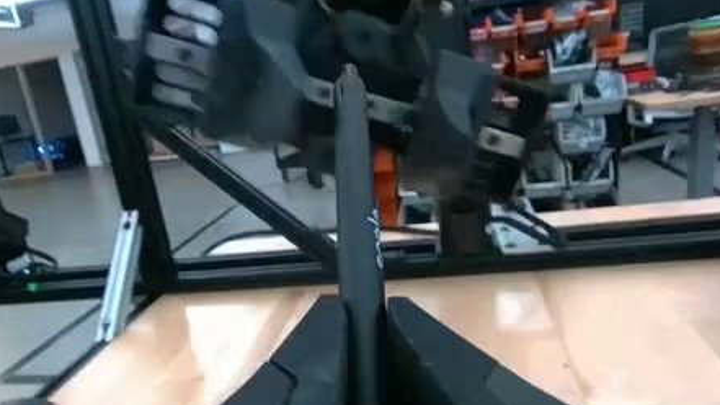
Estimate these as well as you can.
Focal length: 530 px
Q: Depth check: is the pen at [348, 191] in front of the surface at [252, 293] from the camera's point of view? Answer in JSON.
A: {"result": true}
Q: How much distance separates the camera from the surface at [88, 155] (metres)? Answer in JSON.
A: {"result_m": 4.771}
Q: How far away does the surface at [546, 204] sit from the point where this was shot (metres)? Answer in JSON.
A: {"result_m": 2.084}
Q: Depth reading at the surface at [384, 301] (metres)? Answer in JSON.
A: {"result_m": 0.104}
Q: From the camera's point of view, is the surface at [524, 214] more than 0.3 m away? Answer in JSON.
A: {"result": true}
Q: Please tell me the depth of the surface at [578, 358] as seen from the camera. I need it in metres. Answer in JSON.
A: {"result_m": 0.388}
